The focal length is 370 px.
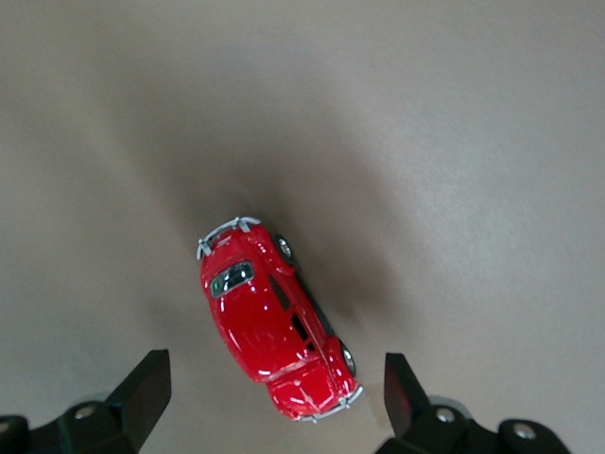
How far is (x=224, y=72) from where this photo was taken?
18.3 centimetres

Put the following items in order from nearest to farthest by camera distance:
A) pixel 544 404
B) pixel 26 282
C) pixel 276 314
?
pixel 276 314 → pixel 544 404 → pixel 26 282

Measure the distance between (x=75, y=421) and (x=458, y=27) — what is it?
20.9cm

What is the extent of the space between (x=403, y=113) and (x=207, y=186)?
10.6 centimetres

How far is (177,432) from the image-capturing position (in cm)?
22.1

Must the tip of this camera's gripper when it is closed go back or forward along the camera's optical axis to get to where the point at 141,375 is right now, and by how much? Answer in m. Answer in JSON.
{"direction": "back", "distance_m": 0.037}

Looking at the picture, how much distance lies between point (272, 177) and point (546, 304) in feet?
0.50

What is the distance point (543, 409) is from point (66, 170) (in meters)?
0.29

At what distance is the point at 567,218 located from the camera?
0.17 m

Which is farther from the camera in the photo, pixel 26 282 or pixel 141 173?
pixel 26 282

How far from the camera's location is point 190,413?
218 millimetres

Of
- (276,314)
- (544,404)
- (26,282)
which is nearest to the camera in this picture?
(276,314)

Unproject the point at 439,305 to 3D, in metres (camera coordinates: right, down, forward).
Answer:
(0.069, 0.040, 0.188)

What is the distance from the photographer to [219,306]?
0.557ft

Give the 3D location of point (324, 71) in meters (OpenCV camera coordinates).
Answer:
(0.010, -0.076, 0.176)

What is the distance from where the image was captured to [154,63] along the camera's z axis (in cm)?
18.6

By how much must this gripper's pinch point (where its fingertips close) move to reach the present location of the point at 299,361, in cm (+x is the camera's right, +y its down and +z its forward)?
(0.8, 0.2, 0.5)

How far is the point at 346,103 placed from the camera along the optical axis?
0.18 metres

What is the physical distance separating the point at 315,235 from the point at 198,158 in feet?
0.24

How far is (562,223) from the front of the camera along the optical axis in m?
0.17

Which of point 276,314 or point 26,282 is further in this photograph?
point 26,282

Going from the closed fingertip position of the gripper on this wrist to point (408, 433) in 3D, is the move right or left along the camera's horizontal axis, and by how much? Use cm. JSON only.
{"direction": "right", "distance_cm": 3.8}

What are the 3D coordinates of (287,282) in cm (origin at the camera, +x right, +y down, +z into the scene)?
(-0.8, 2.6, 17.9)

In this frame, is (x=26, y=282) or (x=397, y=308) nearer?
(x=397, y=308)

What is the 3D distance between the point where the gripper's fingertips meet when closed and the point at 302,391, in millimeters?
24

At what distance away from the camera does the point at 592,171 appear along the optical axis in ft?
0.55

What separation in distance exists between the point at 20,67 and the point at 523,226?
0.900 ft
